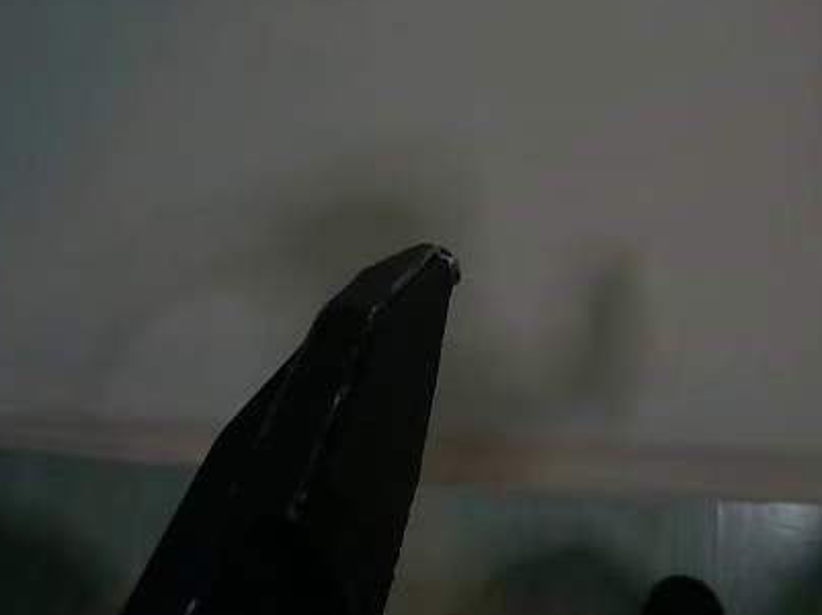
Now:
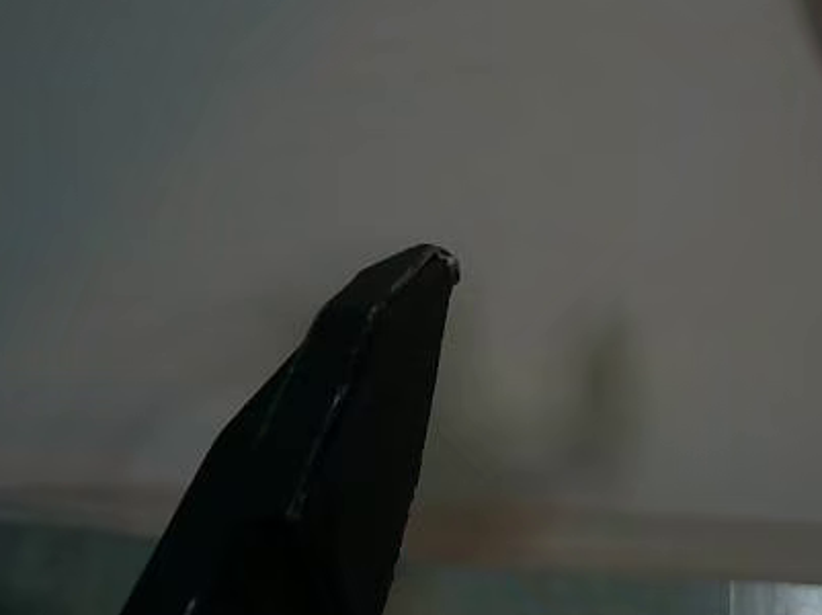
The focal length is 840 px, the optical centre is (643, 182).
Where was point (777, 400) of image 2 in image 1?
[771, 314]
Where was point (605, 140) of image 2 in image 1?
[594, 42]
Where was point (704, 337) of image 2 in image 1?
[696, 249]
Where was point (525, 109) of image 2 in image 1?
[509, 8]
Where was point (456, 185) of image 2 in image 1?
[436, 89]
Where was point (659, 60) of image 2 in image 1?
out of view
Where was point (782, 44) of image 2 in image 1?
out of view
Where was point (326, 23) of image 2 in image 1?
out of view
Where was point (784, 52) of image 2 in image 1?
out of view
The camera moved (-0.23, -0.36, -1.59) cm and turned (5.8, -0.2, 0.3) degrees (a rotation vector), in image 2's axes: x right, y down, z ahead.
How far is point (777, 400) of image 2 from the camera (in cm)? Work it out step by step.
In image 1: (771, 314)
Lens distortion: small
Corrected for the turn = (771, 314) rotated by (-5.8, 0.2, -0.3) degrees = (778, 402)
Parallax in y = 402 - 400 = 2 px, too small to triangulate
Depth by eye ≈ 29.1 cm
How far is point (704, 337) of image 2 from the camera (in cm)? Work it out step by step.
In image 1: (696, 249)
Lens distortion: small
Corrected for the turn = (696, 249) rotated by (-5.8, 0.2, -0.3) degrees = (700, 335)
Parallax in x = 700 - 704 = -4 px, too small to triangulate
Depth by eye ≈ 30.1 cm
